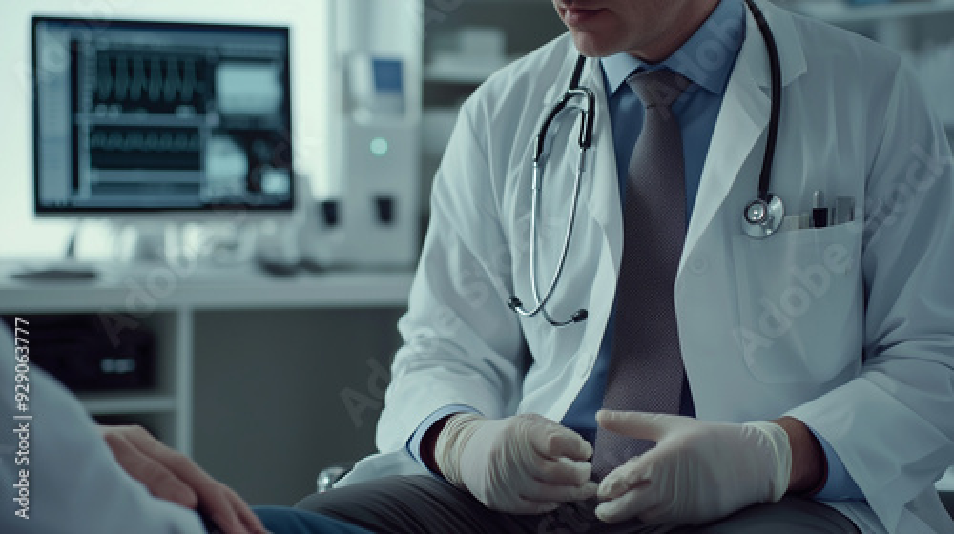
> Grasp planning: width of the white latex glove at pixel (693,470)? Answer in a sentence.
For the white latex glove at pixel (693,470), the width is 0.10m.
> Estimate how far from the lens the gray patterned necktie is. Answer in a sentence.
The gray patterned necktie lies at roughly 1.80m from the camera.
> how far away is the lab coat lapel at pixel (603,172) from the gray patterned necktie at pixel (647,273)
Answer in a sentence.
The Euclidean distance from the gray patterned necktie at pixel (647,273) to the lab coat lapel at pixel (603,172) measures 0.13m.
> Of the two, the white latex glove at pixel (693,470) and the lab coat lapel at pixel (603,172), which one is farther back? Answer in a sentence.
Given the white latex glove at pixel (693,470) and the lab coat lapel at pixel (603,172), the farther one from the lens is the lab coat lapel.
